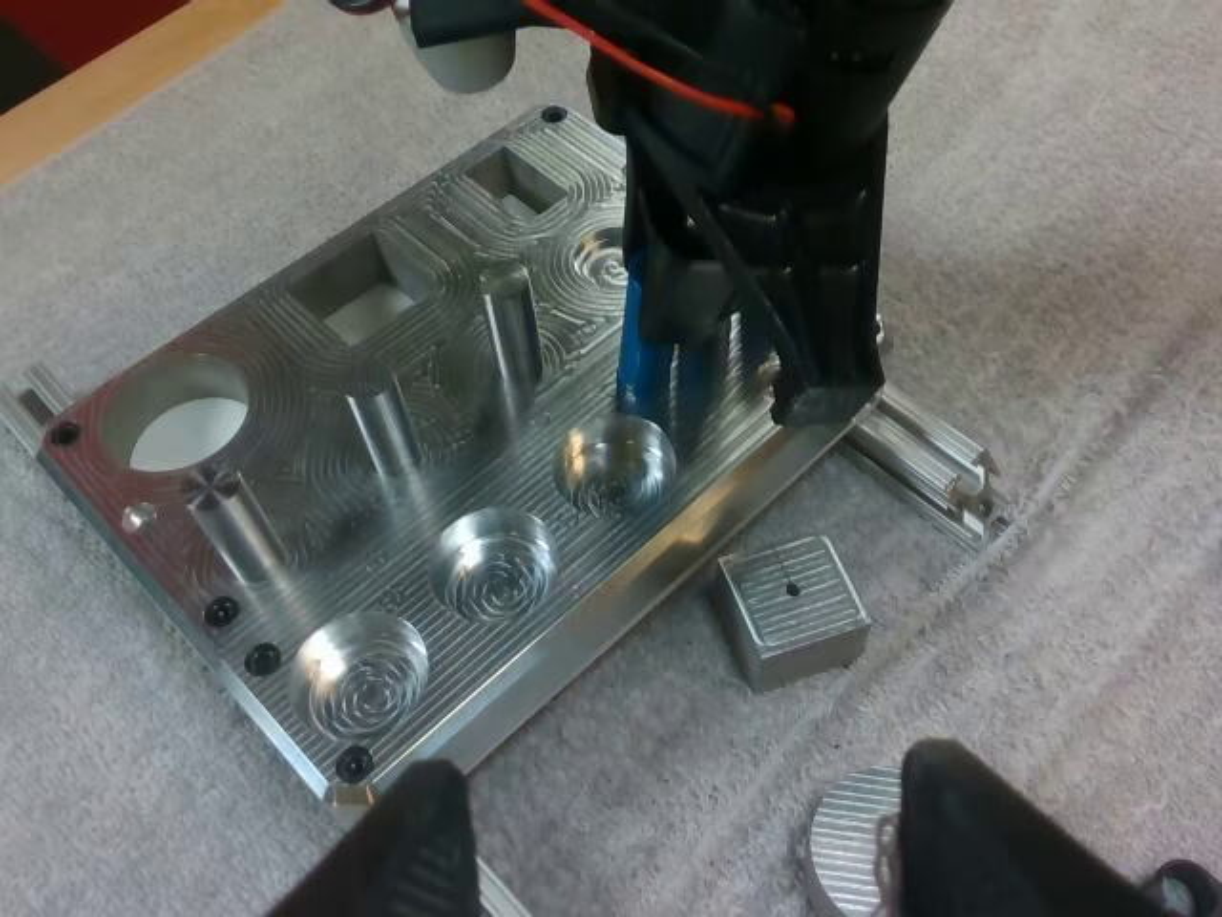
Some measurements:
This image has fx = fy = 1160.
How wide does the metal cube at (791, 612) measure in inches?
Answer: around 1.7 inches
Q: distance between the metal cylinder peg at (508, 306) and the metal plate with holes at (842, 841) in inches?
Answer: around 7.5 inches
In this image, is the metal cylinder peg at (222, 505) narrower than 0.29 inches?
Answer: no
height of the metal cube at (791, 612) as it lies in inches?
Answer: around 1.1 inches
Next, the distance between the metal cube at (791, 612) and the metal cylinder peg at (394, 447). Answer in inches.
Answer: around 5.5 inches
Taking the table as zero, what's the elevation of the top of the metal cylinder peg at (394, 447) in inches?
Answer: around 3.9 inches
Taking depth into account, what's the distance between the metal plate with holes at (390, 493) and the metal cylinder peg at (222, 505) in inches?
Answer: around 2.4 inches
